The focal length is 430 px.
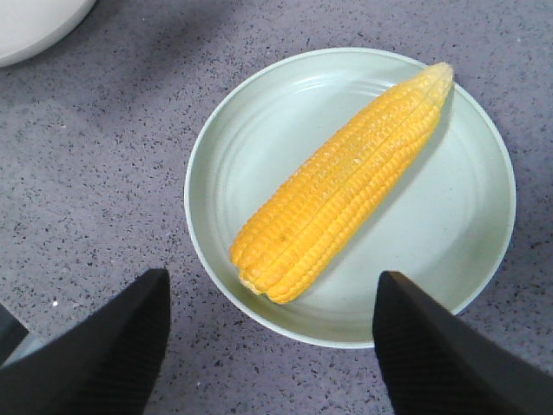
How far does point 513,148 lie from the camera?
277 mm

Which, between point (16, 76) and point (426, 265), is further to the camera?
point (16, 76)

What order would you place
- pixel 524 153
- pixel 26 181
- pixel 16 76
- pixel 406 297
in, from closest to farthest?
pixel 406 297 → pixel 524 153 → pixel 26 181 → pixel 16 76

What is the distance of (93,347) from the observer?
0.08 m

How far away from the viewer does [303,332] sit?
233mm

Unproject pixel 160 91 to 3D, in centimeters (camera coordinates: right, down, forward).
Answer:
(-8.7, -8.8, 32.4)

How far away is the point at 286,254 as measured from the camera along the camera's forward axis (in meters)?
0.22

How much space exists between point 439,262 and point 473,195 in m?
0.05

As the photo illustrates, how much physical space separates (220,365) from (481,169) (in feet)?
0.63

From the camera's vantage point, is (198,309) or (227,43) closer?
(198,309)

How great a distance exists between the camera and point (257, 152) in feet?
0.94

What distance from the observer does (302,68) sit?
293 millimetres

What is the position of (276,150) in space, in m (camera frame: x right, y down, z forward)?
(0.000, -0.038, 0.288)

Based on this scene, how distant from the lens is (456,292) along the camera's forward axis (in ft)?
0.78

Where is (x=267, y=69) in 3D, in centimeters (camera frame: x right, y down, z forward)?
(-0.5, -9.4, 28.8)

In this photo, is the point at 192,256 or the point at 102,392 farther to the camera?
the point at 192,256

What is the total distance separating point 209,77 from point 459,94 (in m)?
0.18

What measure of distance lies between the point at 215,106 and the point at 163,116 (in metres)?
0.04

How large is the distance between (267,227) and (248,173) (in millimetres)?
68

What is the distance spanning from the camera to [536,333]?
24.1 centimetres

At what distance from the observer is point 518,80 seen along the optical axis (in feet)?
0.96

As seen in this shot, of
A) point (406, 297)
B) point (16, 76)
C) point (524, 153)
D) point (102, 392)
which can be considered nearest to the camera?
point (102, 392)

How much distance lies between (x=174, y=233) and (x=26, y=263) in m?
0.10
